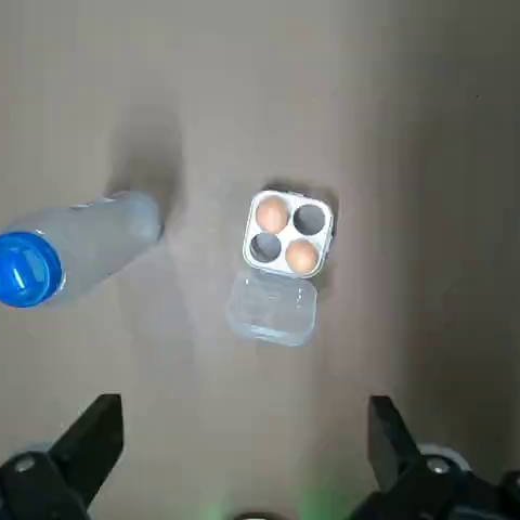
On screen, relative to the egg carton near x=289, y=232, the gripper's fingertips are lower.
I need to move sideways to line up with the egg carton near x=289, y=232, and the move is 26 mm right.
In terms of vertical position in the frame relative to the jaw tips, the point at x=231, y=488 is further down.
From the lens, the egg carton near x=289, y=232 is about 528 mm away.
